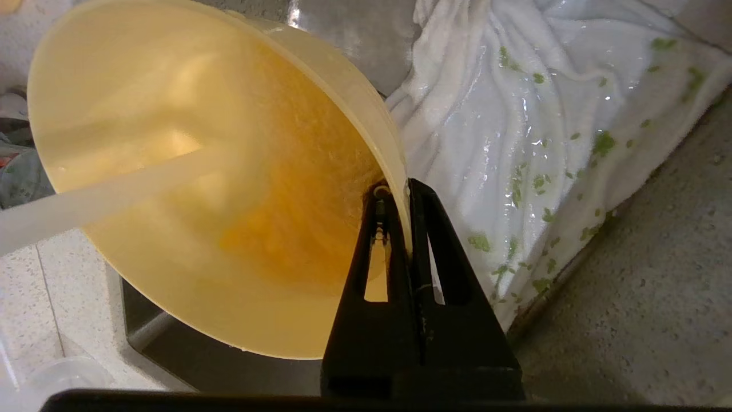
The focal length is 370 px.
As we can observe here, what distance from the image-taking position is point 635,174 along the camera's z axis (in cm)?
32.0

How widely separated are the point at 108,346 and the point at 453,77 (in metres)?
0.446

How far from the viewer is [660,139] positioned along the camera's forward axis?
0.302 m

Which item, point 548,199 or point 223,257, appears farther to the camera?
point 548,199

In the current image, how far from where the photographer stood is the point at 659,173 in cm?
30.9

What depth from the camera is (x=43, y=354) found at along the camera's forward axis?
1.272 ft

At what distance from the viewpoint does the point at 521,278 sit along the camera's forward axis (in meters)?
0.395

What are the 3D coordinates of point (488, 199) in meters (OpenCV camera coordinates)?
(0.124, -0.008, 0.378)

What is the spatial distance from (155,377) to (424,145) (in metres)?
0.374

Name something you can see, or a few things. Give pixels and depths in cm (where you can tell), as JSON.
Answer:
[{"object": "pale yellow bowl", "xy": [183, 221]}, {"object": "wet white cloth", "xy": [526, 114], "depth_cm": 33.9}]

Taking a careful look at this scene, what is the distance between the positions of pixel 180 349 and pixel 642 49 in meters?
0.531

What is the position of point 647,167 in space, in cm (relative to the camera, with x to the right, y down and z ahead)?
(24.1, -3.5, 31.3)

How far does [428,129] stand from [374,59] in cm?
8.7

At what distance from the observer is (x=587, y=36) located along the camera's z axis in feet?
0.992

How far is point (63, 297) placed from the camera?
1.183 feet

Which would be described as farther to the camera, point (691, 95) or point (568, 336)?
point (568, 336)

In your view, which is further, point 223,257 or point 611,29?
point 611,29

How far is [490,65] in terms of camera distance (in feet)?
1.094
